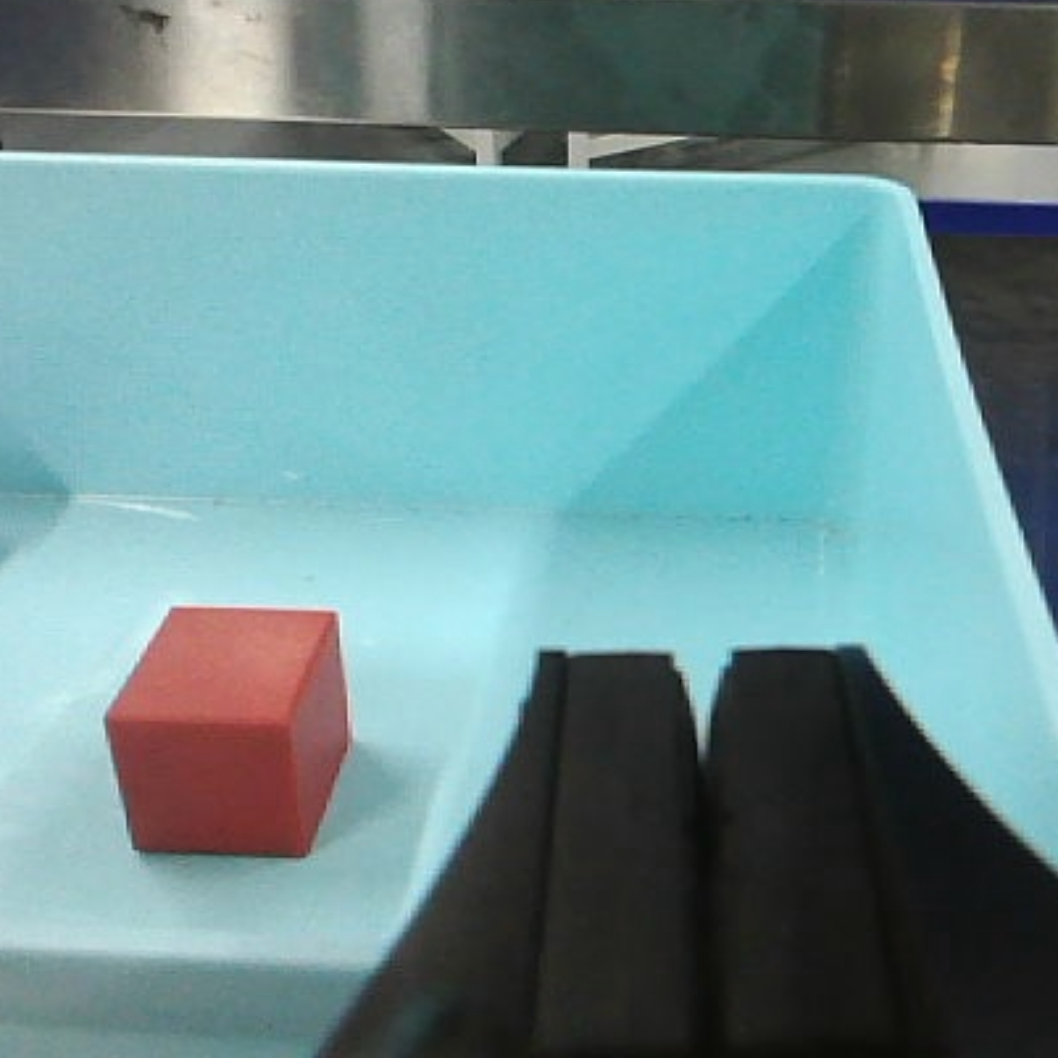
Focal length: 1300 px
How wide must the gripper open to fit around the red cube? Reply in plain English.
Answer: From the image, the width of the red cube is estimated at 5.0 cm.
The light-blue tub is how far from the camera? Reply in plain English.
Answer: The light-blue tub appears at a camera distance of 35.7 cm.
How far off is the light-blue tub from the red cube? Reply in plain English.
Answer: The distance separating the red cube and the light-blue tub is roughly 16.1 cm.
